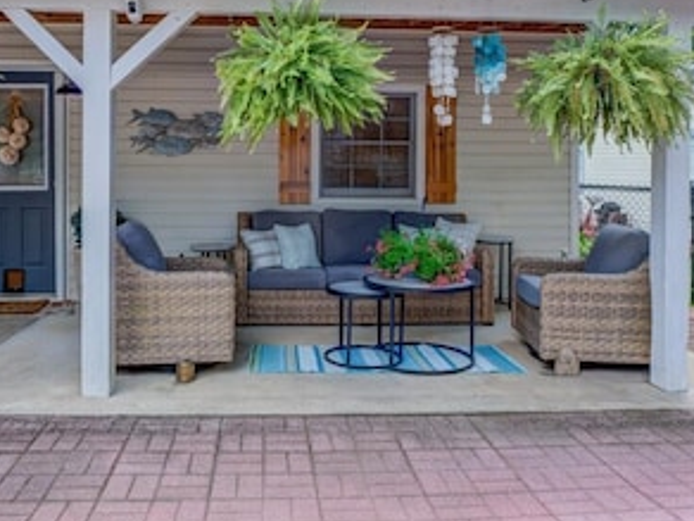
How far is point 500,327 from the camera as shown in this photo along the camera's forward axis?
640 centimetres

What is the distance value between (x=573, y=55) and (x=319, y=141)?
339 cm

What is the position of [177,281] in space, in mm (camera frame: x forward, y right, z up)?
(4656, -1074, -125)

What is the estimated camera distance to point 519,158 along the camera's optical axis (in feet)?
23.5

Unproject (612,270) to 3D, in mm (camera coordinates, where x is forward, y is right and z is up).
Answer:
(5169, 1798, -50)

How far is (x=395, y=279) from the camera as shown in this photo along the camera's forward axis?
4.94m

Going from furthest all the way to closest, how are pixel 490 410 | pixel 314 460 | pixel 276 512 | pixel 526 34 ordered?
1. pixel 526 34
2. pixel 490 410
3. pixel 314 460
4. pixel 276 512

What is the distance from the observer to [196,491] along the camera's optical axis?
318 centimetres

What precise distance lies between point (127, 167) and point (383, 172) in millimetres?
2409

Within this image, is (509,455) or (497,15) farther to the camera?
(497,15)

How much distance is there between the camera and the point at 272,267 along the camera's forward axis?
6240 millimetres

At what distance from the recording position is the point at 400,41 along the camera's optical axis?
271 inches

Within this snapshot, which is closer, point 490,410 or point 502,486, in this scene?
point 502,486

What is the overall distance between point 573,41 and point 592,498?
2.43 m

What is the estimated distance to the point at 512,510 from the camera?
10.1 feet

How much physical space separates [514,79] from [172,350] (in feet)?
13.8

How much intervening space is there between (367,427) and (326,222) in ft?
9.72

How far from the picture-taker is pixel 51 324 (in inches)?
243

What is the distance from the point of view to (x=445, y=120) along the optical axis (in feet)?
15.9

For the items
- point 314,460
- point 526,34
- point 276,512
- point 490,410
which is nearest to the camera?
point 276,512

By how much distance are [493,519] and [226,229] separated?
4.47 m

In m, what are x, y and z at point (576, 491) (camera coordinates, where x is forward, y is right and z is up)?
(3.28, 0.97, -0.97)
